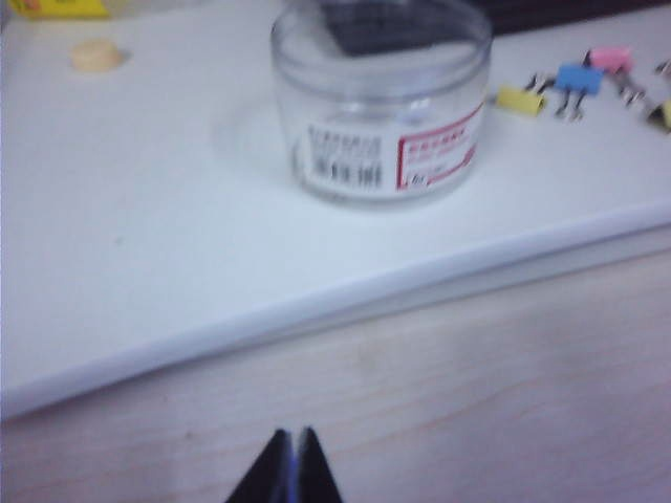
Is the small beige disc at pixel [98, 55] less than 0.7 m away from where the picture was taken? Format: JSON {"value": true}
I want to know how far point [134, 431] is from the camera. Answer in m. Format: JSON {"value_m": 0.212}
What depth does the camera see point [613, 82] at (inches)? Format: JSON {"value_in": 11.7}
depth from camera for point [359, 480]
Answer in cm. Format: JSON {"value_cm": 19.3}
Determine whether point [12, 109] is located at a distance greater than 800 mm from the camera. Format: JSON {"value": false}
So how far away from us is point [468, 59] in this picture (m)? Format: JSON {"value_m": 0.194}
